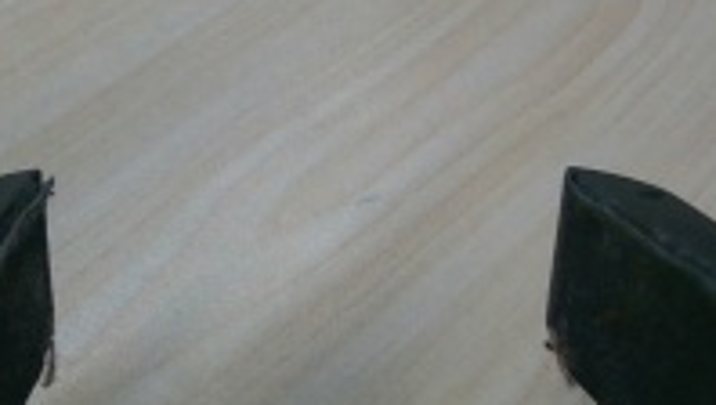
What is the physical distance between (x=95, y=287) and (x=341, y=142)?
0.055m

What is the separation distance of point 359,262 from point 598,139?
6.1 centimetres

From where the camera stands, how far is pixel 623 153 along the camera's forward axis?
170mm

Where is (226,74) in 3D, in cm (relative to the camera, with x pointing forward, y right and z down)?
(15.8, -2.7, -2.6)

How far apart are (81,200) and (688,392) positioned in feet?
0.328

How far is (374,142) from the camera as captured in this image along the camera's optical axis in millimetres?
157

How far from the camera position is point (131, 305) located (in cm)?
12.9

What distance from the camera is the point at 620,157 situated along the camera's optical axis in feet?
0.556

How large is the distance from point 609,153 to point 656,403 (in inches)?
3.63

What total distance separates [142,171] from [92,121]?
0.60 inches

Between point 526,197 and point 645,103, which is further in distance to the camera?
point 645,103

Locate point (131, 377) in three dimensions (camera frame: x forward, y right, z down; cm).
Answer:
(12.3, -3.6, 2.8)

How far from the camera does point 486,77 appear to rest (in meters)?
0.173

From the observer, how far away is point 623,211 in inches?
3.58

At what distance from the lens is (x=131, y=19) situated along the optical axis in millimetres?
160

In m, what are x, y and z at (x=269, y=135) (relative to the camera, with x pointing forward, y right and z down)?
(0.153, -0.018, -0.013)

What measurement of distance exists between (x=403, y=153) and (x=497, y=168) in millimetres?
19

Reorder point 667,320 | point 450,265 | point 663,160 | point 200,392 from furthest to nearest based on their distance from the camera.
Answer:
1. point 663,160
2. point 450,265
3. point 200,392
4. point 667,320

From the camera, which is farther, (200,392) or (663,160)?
(663,160)

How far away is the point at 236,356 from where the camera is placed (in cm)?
12.9

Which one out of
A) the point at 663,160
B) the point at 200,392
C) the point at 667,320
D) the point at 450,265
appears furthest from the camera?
the point at 663,160

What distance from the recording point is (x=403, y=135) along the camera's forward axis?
160 millimetres

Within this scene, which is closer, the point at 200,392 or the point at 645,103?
the point at 200,392
